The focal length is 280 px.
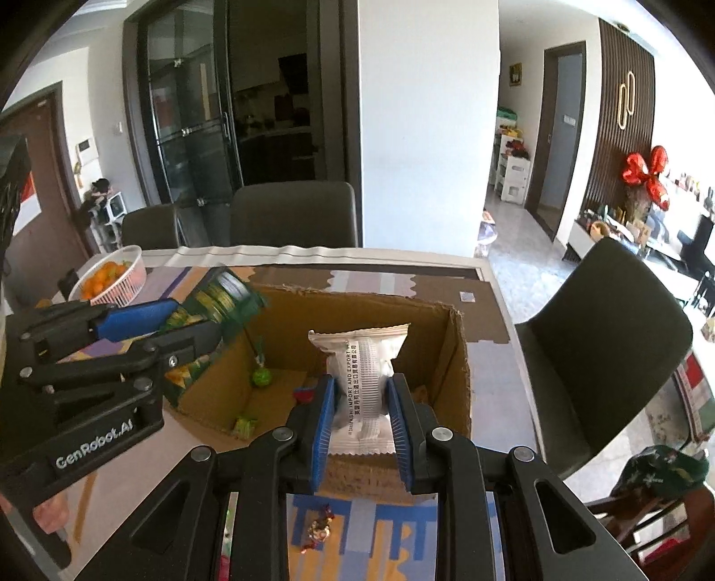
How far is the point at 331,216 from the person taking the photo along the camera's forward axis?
2.224 feet

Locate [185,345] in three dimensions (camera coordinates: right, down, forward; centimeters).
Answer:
(-8.1, 1.7, 10.8)

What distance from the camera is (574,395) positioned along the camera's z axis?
50.4 cm

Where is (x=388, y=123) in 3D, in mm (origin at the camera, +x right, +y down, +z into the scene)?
(117, -805, 1003)

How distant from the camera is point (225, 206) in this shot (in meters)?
1.545

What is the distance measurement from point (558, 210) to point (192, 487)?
3534mm

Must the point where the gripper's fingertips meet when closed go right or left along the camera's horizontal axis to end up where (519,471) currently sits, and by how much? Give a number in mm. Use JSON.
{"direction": "right", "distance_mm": 43}

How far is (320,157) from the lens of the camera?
55.14 inches

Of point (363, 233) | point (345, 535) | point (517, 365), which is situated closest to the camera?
point (345, 535)

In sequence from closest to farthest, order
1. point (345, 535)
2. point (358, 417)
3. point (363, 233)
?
point (358, 417), point (345, 535), point (363, 233)

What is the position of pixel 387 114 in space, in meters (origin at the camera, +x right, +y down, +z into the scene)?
(0.112, -0.835, 0.976)

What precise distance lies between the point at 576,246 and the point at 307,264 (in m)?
2.237

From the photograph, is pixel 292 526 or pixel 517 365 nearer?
pixel 292 526

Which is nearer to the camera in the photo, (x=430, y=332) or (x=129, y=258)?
(x=430, y=332)

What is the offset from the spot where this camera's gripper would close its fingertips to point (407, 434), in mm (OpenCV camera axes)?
(14, 4, -48)

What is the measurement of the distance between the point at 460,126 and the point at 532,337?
919 millimetres

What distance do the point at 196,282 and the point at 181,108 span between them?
1.486 metres

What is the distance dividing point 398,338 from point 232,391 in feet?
0.784

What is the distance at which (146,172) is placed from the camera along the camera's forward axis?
130.5cm

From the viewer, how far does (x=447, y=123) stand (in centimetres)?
95.7

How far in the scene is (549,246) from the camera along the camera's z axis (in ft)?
7.074

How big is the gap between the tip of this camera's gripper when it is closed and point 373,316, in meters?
0.127

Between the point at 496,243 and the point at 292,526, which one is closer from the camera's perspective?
the point at 292,526

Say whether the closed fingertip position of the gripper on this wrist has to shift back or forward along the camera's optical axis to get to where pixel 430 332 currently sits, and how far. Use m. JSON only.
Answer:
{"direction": "forward", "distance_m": 0.123}

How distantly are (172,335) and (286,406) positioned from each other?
0.238 metres

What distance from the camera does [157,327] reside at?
0.438ft

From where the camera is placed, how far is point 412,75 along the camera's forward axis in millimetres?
833
